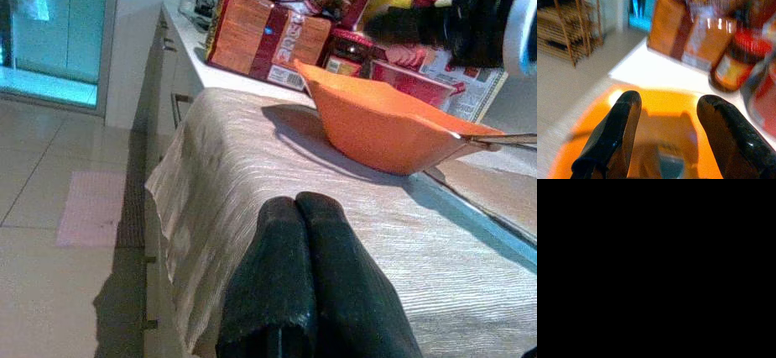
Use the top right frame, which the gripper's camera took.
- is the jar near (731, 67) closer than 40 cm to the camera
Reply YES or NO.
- YES
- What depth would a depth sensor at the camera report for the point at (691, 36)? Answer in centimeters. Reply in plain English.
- I'd estimate 28.7 cm.
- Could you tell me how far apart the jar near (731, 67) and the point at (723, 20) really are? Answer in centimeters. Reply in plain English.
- It's about 8.4 cm.
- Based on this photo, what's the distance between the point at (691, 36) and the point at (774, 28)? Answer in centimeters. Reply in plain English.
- 13.5 cm
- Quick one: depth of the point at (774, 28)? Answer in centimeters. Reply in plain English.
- I'd say 25.1 cm.
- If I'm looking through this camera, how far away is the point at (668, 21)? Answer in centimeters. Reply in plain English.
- That's 29.0 cm.
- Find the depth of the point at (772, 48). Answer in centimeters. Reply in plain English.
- Roughly 24.1 cm.
